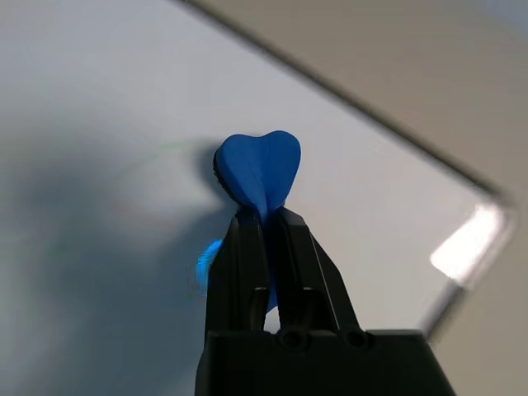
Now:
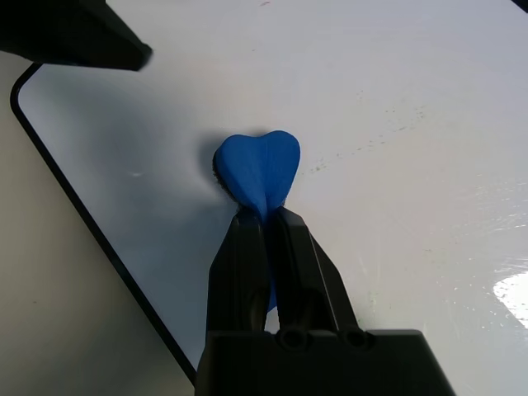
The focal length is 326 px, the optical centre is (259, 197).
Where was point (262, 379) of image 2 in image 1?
on the gripper
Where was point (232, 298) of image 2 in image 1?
on the gripper
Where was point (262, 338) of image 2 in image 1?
on the gripper
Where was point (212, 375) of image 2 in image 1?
on the gripper
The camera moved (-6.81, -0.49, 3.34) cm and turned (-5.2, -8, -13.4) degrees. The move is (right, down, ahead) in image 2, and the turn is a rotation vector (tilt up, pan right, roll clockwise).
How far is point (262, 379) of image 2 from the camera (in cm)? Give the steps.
Same point in image 1: it moves with the camera, so can't triangulate
Depth: about 6.1 cm
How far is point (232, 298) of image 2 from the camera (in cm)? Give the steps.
Same point in image 1: it moves with the camera, so can't triangulate
Depth: about 8.3 cm
